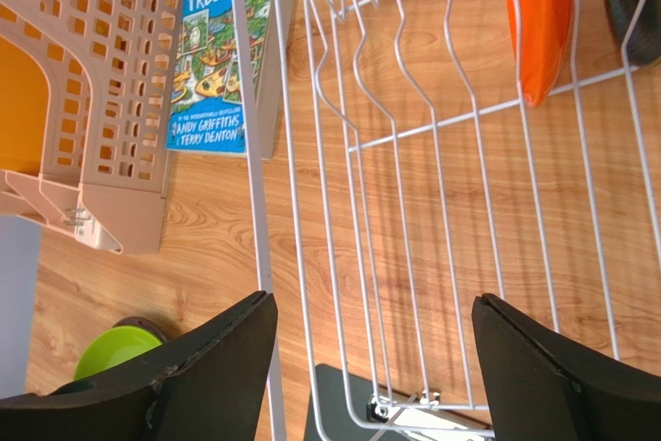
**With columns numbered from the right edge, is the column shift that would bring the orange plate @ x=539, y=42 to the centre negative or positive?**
positive

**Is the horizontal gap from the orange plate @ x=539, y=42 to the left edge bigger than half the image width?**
yes

